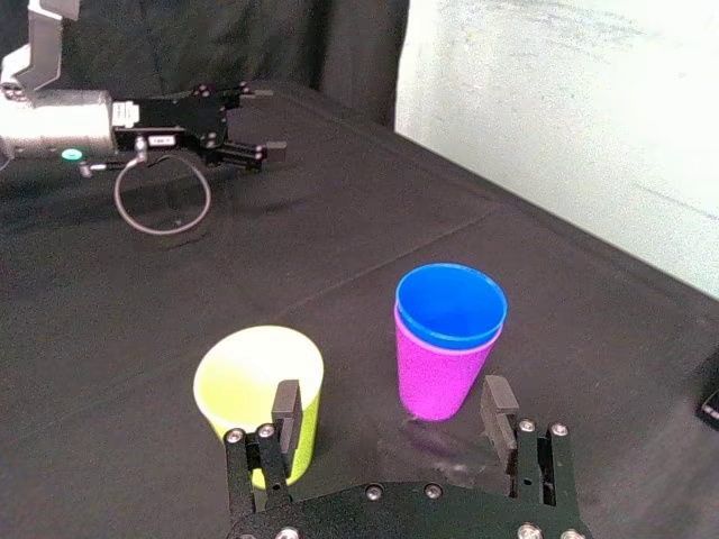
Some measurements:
How far does point (106, 403) lie from the point of view of this shot (cm)? Roughly is fine. Answer in JSON.
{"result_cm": 30}

What's the 3D distance point (246, 366) to the yellow-green cup at (256, 377) (cm)? Roughly is fine. Answer in JSON.
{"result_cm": 1}

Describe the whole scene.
A gripper reaches in from the bottom over a surface covered in dark cloth, with a yellow-green cup on the left and a blue cup nested in a purple one on the right. Another robot arm with a gripper comes in from the upper left. A pale wall or panel stands at the upper right.

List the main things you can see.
Cups, a robot arm, gripper fingers, dark cloth, a pale wall or panel

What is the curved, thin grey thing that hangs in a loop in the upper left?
It is a cable attached to the robot arm.

Which is closer to the camera if you compare point (305, 103) and the blue cup at (448, 302)? Answer in JSON.
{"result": "blue cup at (448, 302)"}

What's the camera depth reading for the yellow-green cup at (256, 377) (cm)? Roughly is fine. Answer in JSON.
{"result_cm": 25}

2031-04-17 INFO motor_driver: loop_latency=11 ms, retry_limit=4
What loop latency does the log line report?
The log line reports a loop latency of 11 ms.

